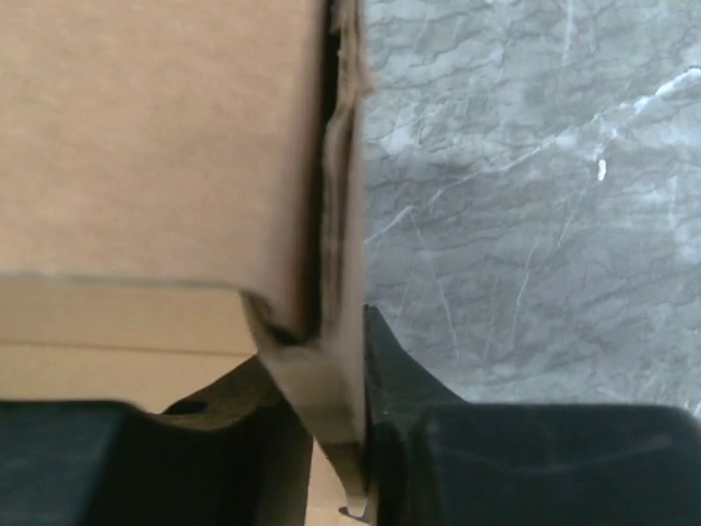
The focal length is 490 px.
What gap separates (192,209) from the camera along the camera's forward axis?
53mm

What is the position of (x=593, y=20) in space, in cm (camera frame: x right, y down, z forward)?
(10.3, -10.3, 20.4)

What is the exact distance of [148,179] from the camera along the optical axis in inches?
2.11

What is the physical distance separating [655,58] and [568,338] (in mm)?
125

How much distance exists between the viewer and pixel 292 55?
2.41 inches

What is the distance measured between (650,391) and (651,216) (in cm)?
7.6

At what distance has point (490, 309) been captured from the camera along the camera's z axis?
21.2 cm

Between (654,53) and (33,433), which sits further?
(654,53)

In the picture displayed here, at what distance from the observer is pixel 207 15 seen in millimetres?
62

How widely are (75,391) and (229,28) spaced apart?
206mm

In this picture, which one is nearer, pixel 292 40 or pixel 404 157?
pixel 292 40

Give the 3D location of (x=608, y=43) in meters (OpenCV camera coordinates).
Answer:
(0.110, -0.093, 0.204)

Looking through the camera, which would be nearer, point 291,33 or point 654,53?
point 291,33

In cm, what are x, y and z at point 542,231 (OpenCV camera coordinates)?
(8.2, -1.4, 20.9)

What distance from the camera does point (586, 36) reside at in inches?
8.06

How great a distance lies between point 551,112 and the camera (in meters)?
0.207

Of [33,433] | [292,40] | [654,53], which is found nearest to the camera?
[33,433]

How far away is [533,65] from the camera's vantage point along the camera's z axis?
20.6 cm

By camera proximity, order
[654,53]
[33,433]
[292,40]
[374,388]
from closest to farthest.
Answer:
[33,433] → [292,40] → [374,388] → [654,53]

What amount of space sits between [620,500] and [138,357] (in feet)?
0.726

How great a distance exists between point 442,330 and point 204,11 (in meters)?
0.173

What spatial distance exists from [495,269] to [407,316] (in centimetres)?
4.3

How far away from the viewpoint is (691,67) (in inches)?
8.01
